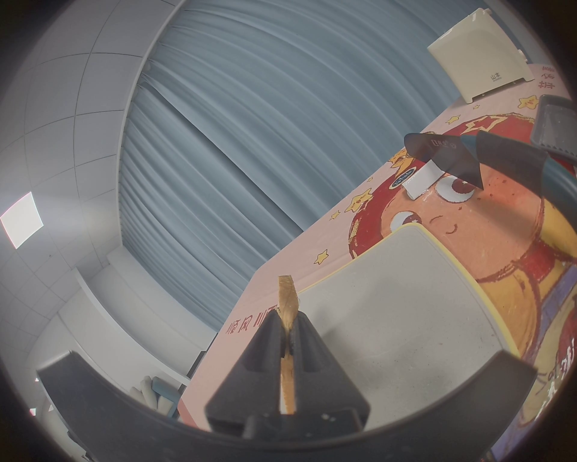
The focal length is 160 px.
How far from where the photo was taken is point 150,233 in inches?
66.54

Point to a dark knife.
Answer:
[445, 157]

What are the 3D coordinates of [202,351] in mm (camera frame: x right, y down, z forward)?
(-1789, 2499, 2486)

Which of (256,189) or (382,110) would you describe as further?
(256,189)

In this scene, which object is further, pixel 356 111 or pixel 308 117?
pixel 308 117

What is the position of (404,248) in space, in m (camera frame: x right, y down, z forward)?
(0.121, 0.019, 0.140)

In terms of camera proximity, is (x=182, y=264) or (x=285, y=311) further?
(x=182, y=264)

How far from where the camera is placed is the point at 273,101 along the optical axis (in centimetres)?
73.1

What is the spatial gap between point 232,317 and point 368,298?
44.4 centimetres

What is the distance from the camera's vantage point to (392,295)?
0.377 feet

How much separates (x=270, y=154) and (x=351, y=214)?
0.74 metres

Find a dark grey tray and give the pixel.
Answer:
(557,126)

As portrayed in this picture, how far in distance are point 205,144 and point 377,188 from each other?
113.5cm

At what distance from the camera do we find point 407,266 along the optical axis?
0.12 meters

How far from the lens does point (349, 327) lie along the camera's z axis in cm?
12.5

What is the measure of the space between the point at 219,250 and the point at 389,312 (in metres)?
1.53

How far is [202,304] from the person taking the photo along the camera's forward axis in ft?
7.14

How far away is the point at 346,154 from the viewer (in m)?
0.79

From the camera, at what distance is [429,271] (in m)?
0.10
